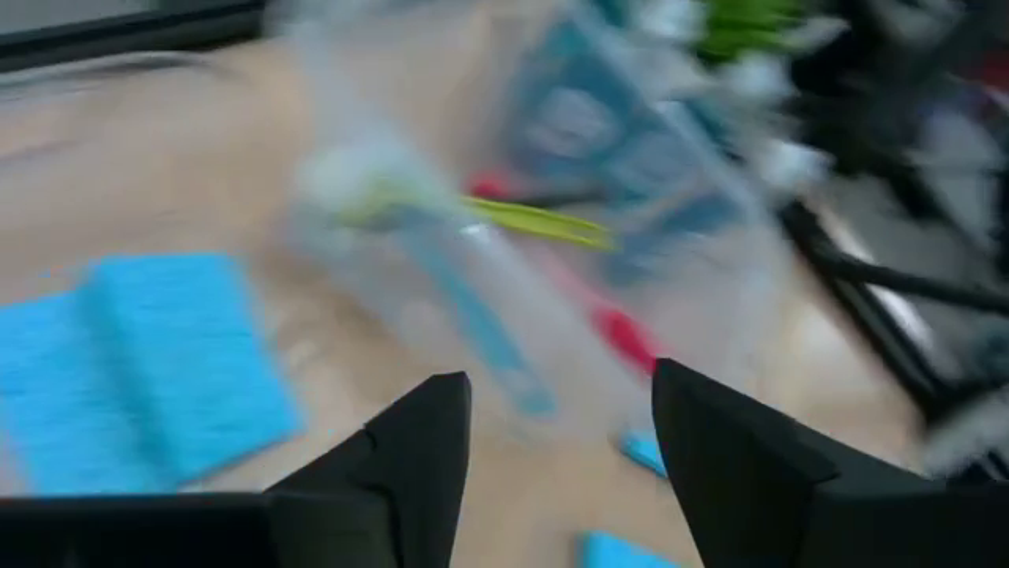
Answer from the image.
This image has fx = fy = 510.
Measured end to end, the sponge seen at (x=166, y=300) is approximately 10.3 cm.
